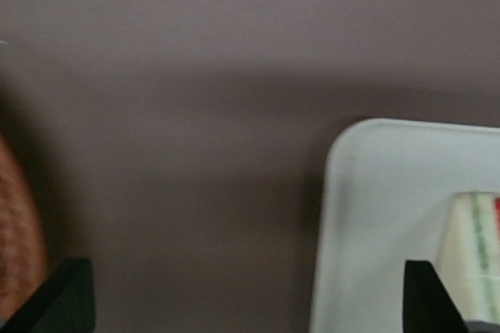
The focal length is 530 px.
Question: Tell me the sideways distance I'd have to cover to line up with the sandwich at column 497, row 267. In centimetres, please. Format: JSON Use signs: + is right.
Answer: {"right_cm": 14.3}

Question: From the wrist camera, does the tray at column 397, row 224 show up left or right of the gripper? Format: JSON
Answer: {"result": "right"}

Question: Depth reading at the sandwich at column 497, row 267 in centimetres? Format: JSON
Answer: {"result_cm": 33.0}

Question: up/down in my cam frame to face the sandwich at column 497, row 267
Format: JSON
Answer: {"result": "down"}

